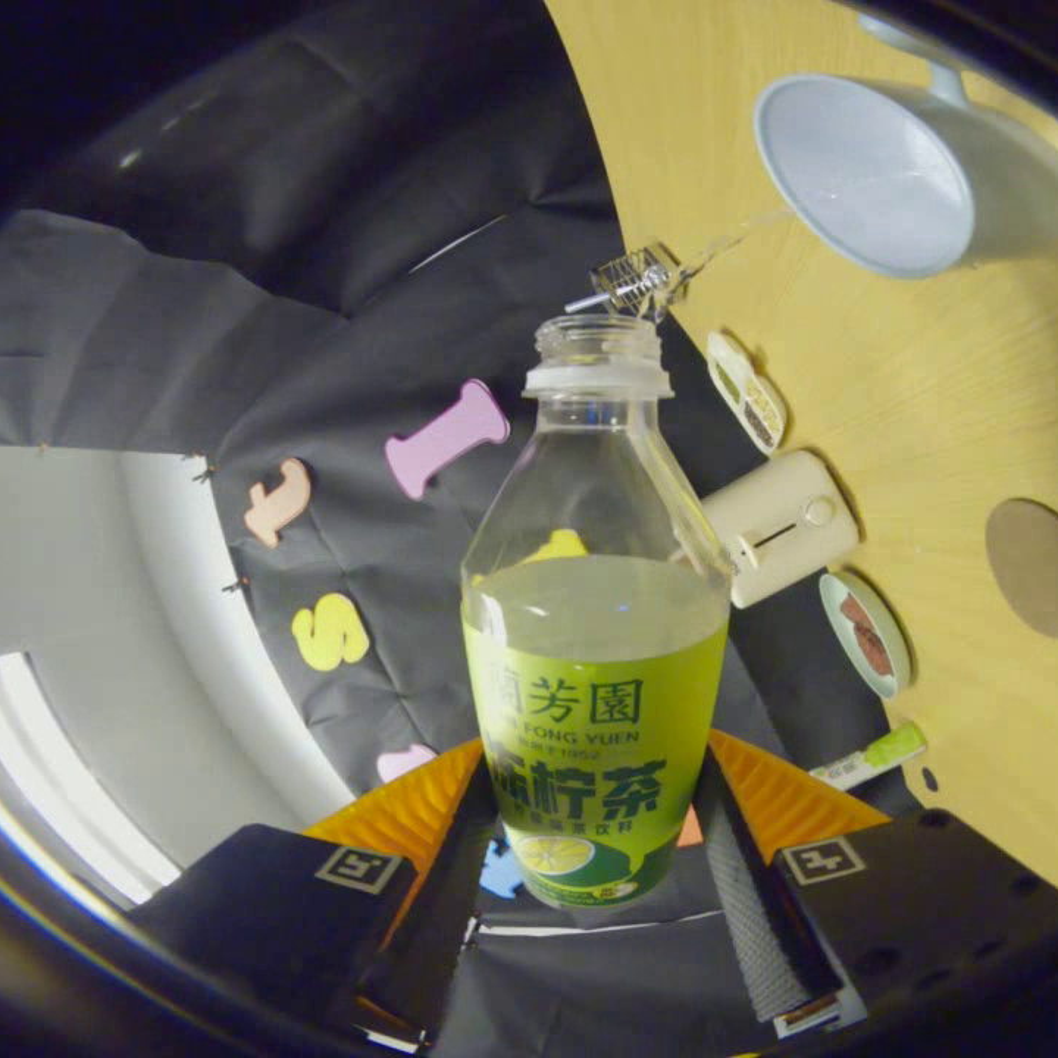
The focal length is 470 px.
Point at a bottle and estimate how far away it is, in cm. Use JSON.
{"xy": [594, 567], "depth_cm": 8.8}
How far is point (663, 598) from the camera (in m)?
0.09
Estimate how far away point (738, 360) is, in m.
0.54
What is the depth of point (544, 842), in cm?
10.2
